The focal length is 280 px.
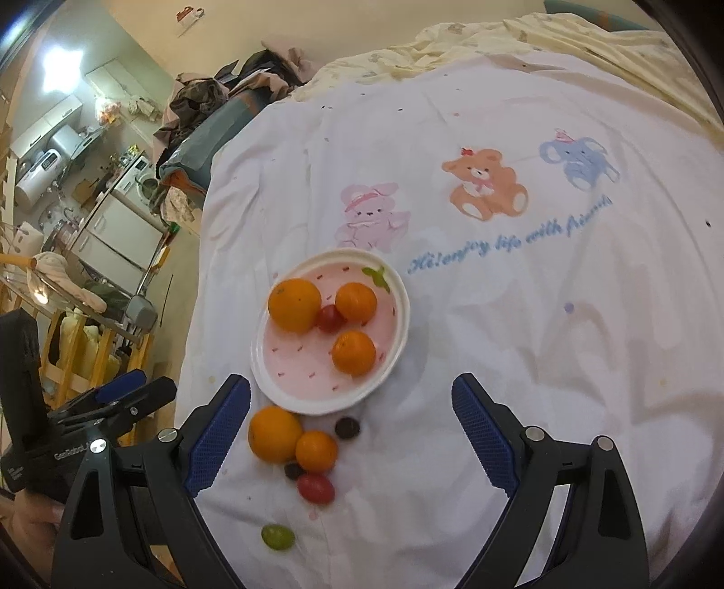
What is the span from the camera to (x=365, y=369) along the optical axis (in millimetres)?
263

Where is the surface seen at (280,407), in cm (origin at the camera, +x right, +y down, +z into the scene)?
(-7.2, 10.9, 26.7)

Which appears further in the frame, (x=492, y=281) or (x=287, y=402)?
(x=287, y=402)

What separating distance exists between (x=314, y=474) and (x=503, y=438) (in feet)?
0.694

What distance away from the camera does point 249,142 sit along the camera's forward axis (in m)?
0.569

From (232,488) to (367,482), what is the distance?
0.531ft

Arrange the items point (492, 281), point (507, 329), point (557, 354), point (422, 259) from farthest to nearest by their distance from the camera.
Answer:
point (422, 259)
point (492, 281)
point (507, 329)
point (557, 354)

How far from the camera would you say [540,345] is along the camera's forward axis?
20.4 centimetres

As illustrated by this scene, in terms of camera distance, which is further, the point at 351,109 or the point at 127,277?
the point at 127,277

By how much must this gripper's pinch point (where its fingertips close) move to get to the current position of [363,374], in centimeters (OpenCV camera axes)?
(1.1, 3.4, 13.8)

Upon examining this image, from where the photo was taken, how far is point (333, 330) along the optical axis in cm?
30.7

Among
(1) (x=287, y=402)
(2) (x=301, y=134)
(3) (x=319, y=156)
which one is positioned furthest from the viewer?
(2) (x=301, y=134)

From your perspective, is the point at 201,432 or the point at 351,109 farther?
the point at 351,109

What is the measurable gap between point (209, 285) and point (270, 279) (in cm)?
11.2

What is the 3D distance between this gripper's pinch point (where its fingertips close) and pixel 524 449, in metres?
0.084

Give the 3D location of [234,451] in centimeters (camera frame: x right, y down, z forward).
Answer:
(-13.8, 17.6, 27.6)

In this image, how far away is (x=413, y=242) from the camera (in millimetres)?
317

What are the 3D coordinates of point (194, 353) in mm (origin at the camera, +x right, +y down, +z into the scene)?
(-237, 78, 370)

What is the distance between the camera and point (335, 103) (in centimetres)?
57.1

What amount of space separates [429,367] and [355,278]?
142mm

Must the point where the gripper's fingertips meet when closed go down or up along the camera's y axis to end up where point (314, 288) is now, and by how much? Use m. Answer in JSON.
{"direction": "up", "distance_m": 0.052}

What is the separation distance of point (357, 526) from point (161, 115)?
3.583 m

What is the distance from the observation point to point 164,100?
1982mm

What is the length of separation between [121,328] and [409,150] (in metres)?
1.538

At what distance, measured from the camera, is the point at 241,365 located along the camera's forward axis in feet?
1.097

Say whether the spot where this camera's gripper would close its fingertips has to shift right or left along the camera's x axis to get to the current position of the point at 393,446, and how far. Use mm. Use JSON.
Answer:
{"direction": "right", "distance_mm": 36}

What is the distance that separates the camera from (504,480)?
61 millimetres
